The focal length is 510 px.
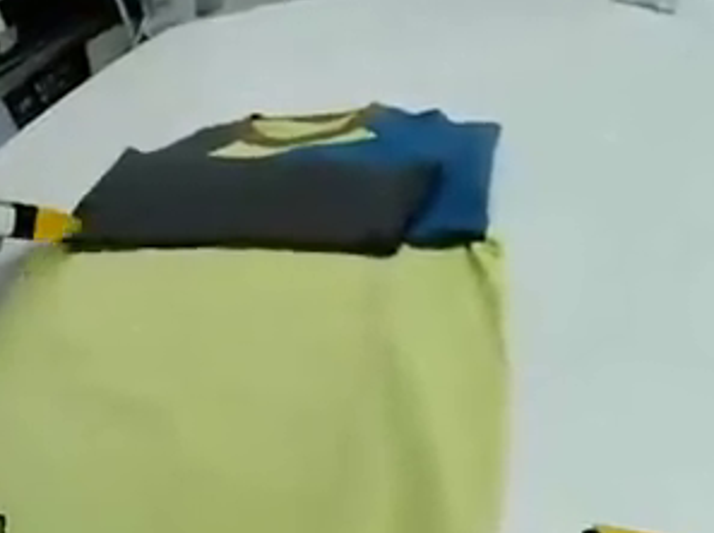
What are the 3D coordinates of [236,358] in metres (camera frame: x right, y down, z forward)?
(-0.060, 0.046, 0.245)

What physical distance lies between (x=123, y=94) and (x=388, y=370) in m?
0.689

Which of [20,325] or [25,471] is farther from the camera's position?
[20,325]

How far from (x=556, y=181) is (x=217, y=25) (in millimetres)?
928

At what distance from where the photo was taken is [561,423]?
7.51 inches

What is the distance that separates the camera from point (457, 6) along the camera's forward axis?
2.457ft

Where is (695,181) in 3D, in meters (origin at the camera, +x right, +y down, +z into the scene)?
(0.244, -0.063, 0.301)

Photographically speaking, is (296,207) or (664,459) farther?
(296,207)

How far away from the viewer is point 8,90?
174.6cm

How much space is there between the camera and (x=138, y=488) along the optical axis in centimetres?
19.2

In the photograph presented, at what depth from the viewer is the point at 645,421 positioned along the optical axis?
0.598ft

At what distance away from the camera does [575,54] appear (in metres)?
0.513

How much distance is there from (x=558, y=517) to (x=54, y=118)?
876 mm

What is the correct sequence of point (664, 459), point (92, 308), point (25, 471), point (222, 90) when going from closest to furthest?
point (664, 459) < point (25, 471) < point (92, 308) < point (222, 90)

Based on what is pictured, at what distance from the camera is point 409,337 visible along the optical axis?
0.781 ft

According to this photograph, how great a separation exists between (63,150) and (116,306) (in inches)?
15.71

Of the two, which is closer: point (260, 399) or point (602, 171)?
point (260, 399)

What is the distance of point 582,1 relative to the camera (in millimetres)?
729

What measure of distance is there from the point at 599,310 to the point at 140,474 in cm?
23.1

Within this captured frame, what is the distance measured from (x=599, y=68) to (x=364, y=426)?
0.468 metres

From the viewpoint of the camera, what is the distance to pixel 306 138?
41.8 centimetres

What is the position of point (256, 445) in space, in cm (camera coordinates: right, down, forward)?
(-4.2, 7.7, 20.5)

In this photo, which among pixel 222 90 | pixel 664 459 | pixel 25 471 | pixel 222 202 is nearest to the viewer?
pixel 664 459
